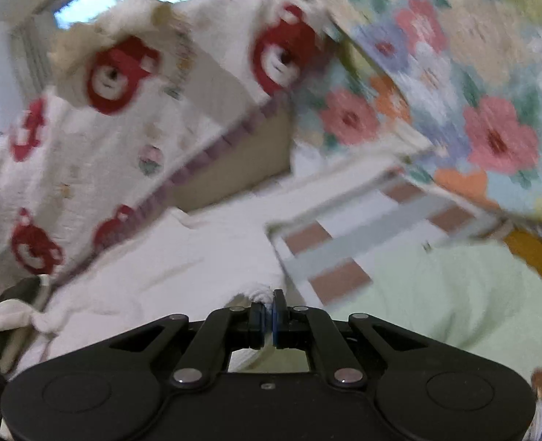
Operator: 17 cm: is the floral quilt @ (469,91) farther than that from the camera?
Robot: yes
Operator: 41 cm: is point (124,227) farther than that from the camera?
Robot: yes
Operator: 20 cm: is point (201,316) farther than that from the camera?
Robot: yes
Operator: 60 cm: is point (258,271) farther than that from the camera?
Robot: no
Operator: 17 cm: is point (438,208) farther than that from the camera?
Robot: yes
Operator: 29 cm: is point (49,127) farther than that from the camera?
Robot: yes
